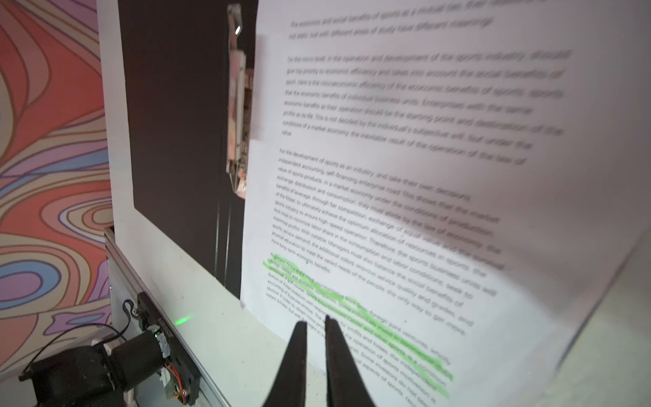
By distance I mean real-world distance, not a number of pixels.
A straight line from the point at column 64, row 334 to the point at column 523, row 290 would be 33 in long.
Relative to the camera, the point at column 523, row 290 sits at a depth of 4 in.
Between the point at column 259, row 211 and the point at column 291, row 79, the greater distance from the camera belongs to the point at column 259, row 211.
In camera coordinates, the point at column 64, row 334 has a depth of 21 in.
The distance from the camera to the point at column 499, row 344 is 4 in.
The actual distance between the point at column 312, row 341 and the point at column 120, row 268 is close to 20 in.
